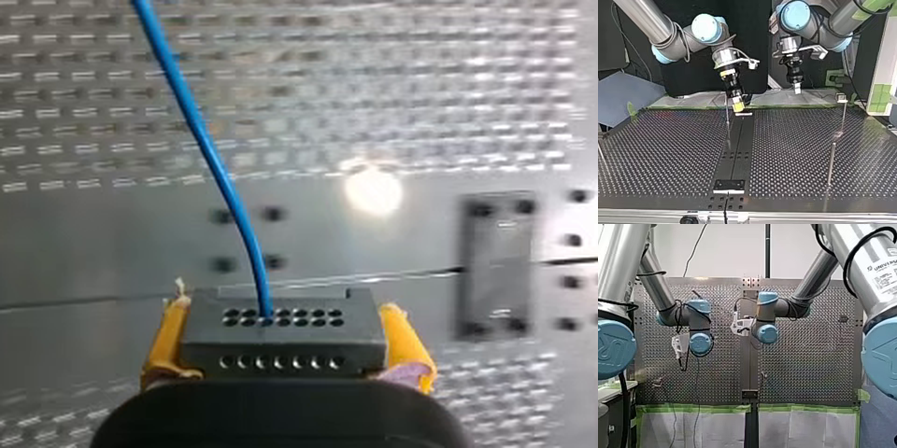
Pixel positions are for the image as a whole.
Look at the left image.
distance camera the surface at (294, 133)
34.6 centimetres from the camera.

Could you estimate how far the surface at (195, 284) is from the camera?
Roughly 34.2 centimetres.

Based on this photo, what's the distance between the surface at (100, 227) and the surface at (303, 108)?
~14.1 centimetres

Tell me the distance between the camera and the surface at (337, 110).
Looks like 35.0 centimetres.

